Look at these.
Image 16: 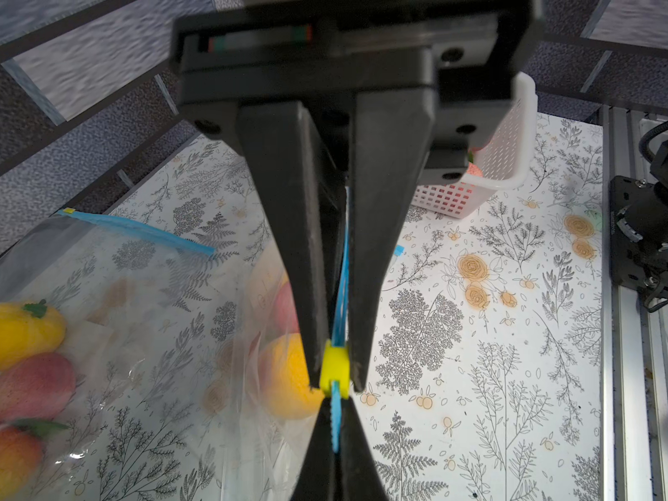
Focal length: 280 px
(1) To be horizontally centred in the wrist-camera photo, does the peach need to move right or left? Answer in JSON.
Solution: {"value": "right"}
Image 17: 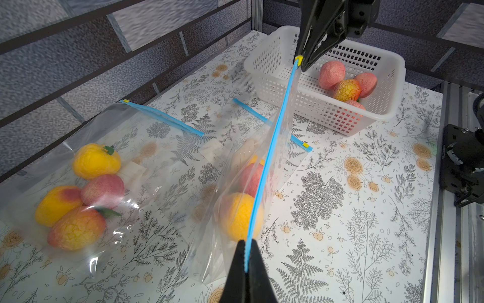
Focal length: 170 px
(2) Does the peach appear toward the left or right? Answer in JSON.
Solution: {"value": "left"}
